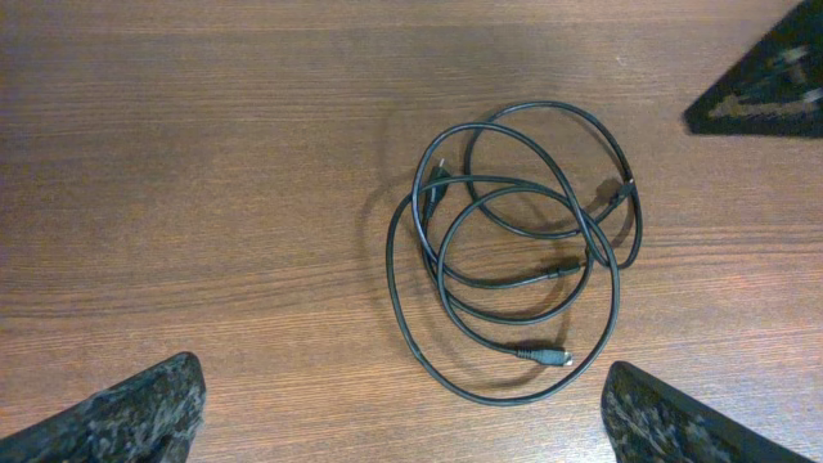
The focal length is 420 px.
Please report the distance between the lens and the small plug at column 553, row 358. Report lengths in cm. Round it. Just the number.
34
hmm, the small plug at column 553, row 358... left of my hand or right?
right
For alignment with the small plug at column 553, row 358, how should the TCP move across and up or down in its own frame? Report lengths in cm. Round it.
12 to the right, then 17 down
